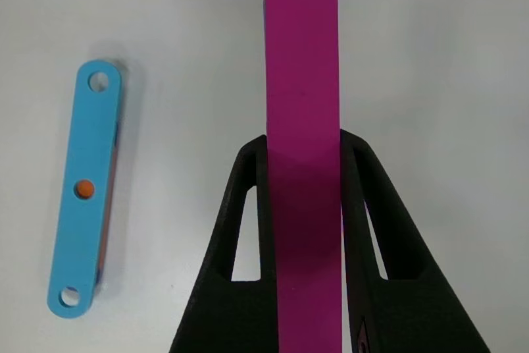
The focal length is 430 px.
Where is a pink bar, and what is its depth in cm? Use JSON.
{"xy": [302, 56], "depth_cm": 12.4}
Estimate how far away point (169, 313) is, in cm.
21.4
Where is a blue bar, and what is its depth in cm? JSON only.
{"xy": [82, 189], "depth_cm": 20.1}
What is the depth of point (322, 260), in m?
0.129
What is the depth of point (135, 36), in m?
0.209
